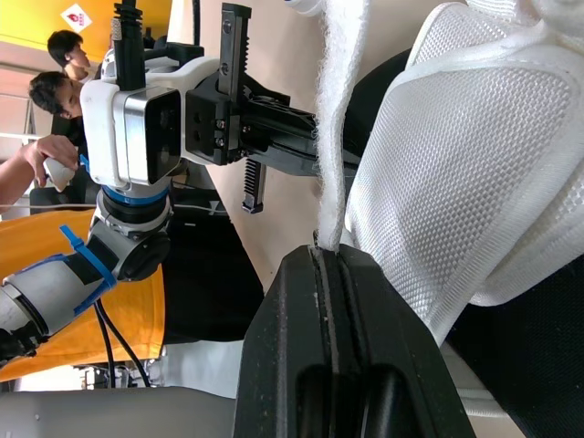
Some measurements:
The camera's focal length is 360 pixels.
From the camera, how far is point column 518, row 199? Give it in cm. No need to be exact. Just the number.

9

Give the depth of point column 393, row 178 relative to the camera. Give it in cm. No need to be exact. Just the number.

13

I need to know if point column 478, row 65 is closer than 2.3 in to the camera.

No.

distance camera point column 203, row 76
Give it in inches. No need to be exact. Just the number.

8

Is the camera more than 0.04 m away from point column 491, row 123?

Yes.

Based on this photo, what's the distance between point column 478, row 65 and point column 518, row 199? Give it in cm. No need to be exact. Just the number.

5

